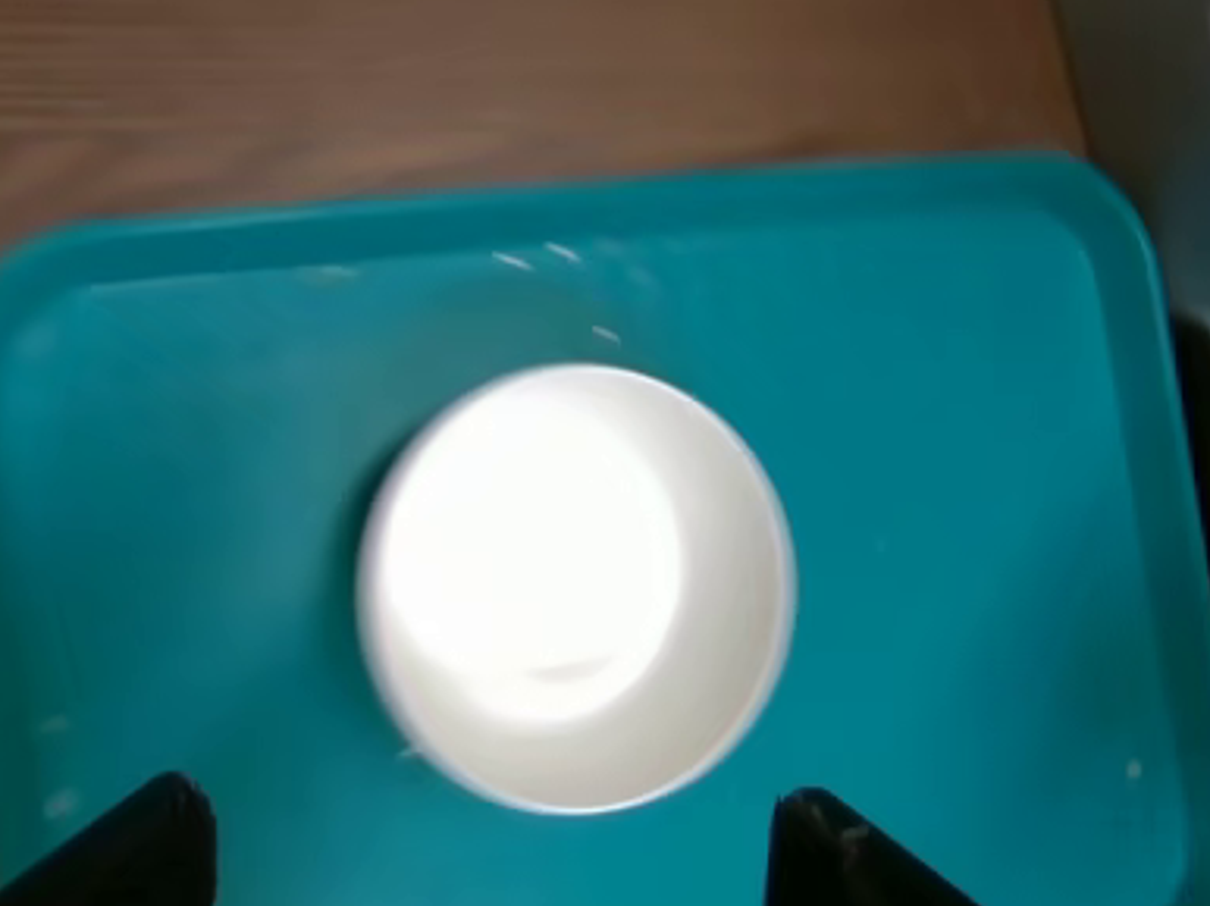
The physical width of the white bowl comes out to thirteen centimetres.
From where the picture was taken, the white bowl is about thirty-two centimetres away.
